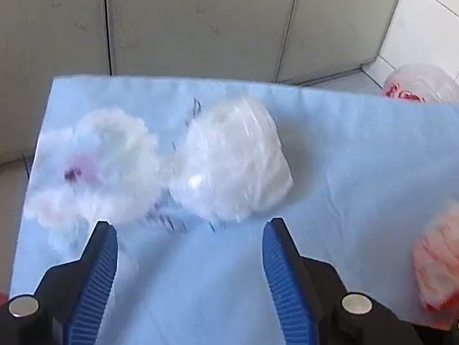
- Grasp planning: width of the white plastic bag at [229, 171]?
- About 5.9cm
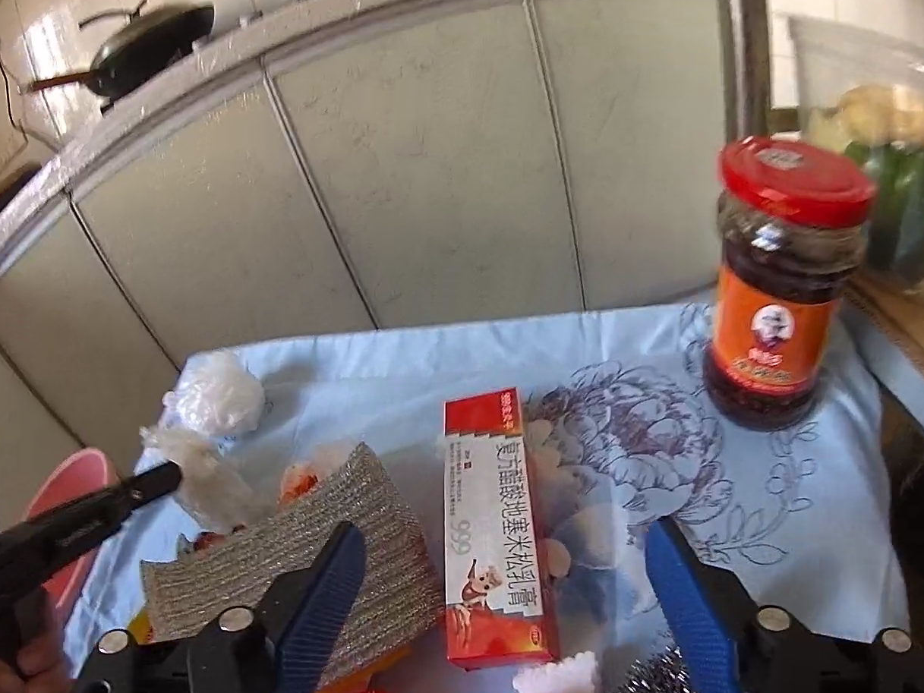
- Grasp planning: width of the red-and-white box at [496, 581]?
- About 4.1cm
